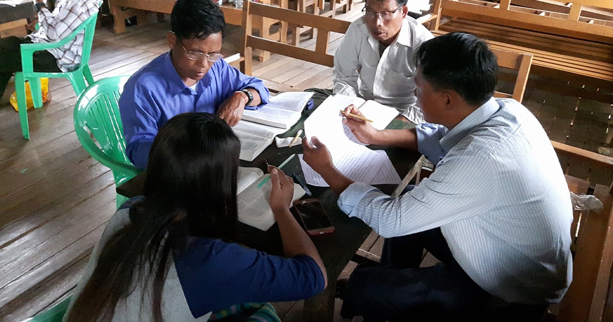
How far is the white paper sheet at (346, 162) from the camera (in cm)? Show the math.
Edges: (301, 167), (389, 160)
True size ≈ 26.6 cm
Size in pixels = √((389 − 301)² + (167 − 160)²) = 88 px
Focal length ≈ 460 px
Distance from the camera = focal length × true size ÷ size in pixels = 460 × 26.6 ÷ 88 = 139.0 cm
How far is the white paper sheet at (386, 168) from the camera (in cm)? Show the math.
Edges: (381, 150), (381, 184)
True size ≈ 10.3 cm
Size in pixels = 184 − 150 = 34 px
Distance from the camera = focal length × true size ÷ size in pixels = 460 × 10.3 ÷ 34 = 139.4 cm
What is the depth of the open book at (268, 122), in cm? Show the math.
Edges: (239, 157), (313, 93)
True size ≈ 33.7 cm
Size in pixels = √((313 − 239)² + (157 − 93)²) = 98 px
Distance from the camera = focal length × true size ÷ size in pixels = 460 × 33.7 ÷ 98 = 158.2 cm
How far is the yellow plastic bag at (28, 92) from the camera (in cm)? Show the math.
Edges: (9, 100), (49, 90)
True size ≈ 29.7 cm
Size in pixels = √((49 − 9)² + (100 − 90)²) = 41 px
Distance from the camera = focal length × true size ÷ size in pixels = 460 × 29.7 ÷ 41 = 333.2 cm
